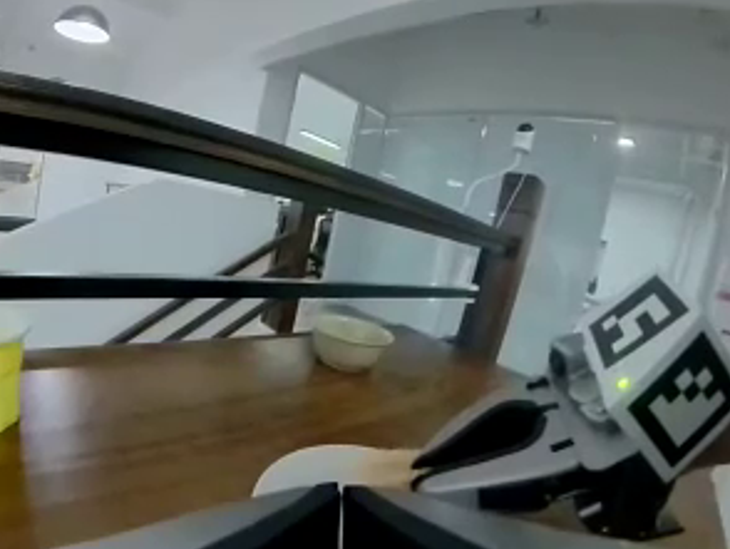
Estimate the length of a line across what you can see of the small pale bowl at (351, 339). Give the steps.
Physical span ≈ 9.8 cm
Edge pixels: (311, 335), (384, 352)
Span in the image = sqrt((384 - 311)^2 + (352 - 335)^2) = 75 px
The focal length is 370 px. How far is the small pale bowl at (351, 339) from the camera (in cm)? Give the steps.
Distance = focal length * physical span / span in the image = 370 * 9.8 / 75 = 48.3 cm
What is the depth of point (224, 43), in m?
2.995
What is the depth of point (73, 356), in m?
0.352
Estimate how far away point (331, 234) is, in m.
4.205
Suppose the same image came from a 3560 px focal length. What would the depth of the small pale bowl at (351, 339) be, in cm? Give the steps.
Distance = focal length * physical span / span in the image = 3560 * 9.8 / 75 = 465.2 cm
